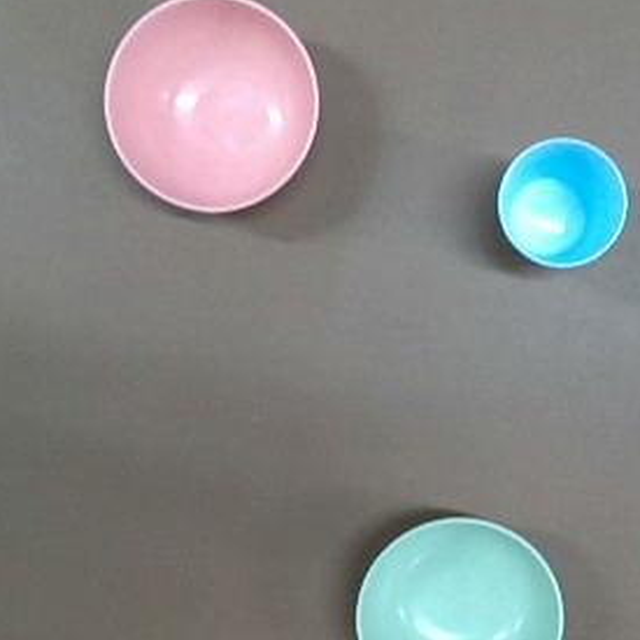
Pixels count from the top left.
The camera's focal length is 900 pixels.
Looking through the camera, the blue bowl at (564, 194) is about 604 mm away.
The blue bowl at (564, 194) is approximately 82 mm in width.
